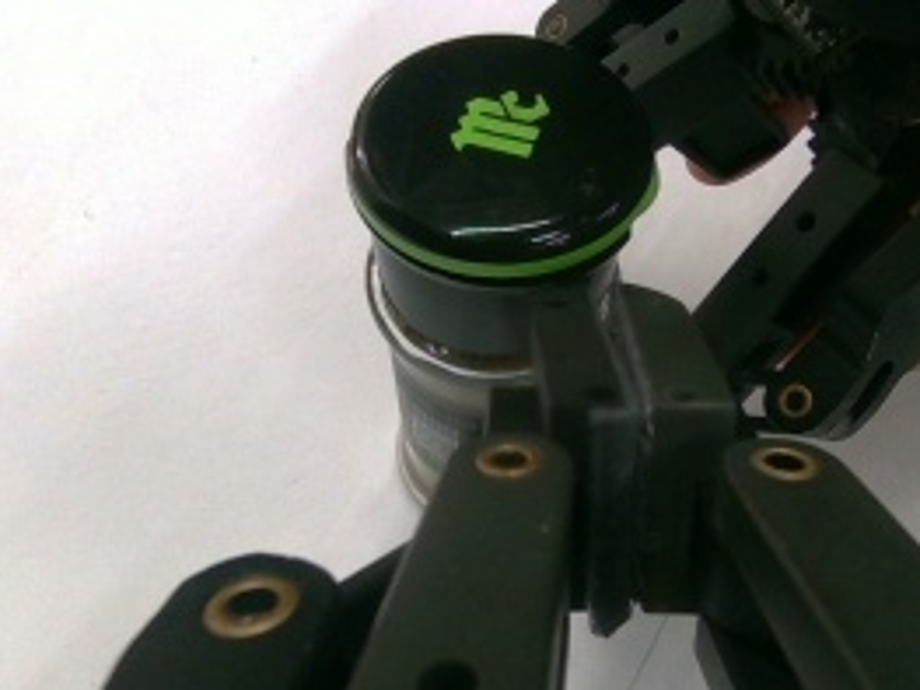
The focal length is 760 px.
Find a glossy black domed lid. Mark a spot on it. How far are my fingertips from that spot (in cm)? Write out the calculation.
Where the fingertips would meet: pixel (586, 387), depth ≈ 10.8 cm
Glossy black domed lid: pixel (498, 148), depth ≈ 9.9 cm
Forward = object depth - fingertip depth = 9.9 - 10.8 = -0.9 cm
Right of the fingertips ≈ -1.2 cm
Down from the fingertips ≈ -3.1 cm
Distance = √(forward² + right² + down²) = √((-0.9)² + (-1.2)² + (-3.1)²) = 3.4 cm
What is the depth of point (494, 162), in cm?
9.8
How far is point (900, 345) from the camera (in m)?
0.110
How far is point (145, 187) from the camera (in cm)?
22.3
